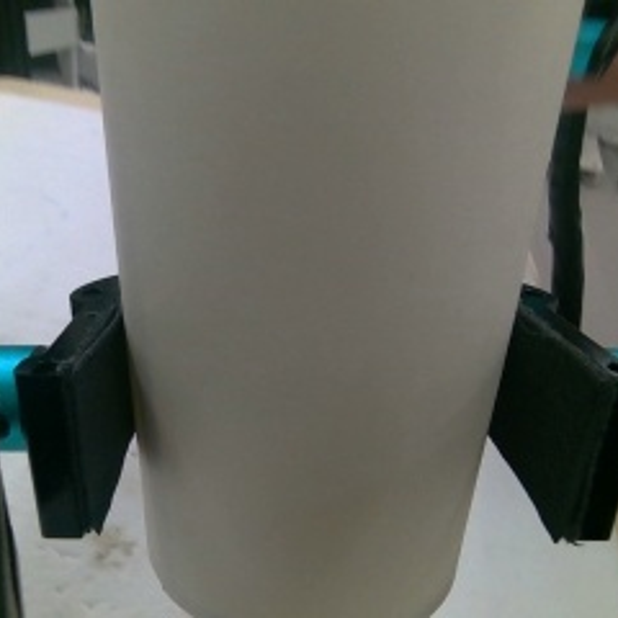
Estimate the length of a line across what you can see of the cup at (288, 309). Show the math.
True size: about 5.5 cm
Opposite edges: (124, 309), (513, 309)
Size in pixels = 513 - 124 = 389 px
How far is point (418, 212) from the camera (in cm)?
6.2
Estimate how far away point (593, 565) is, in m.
0.197
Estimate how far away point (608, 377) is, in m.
0.069
